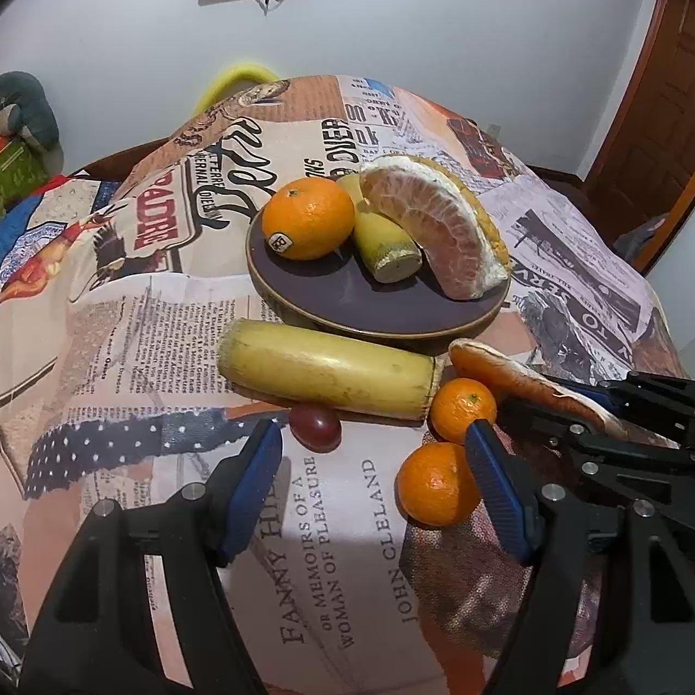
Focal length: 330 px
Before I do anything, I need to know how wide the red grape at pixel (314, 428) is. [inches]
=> 1.0 in
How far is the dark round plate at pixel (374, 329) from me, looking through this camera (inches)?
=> 7.2 in
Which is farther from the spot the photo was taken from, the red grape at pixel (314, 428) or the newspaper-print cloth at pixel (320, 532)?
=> the red grape
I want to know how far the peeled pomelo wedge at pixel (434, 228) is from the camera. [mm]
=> 200 mm
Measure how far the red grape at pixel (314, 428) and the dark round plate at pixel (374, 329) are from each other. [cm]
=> 6.5 cm
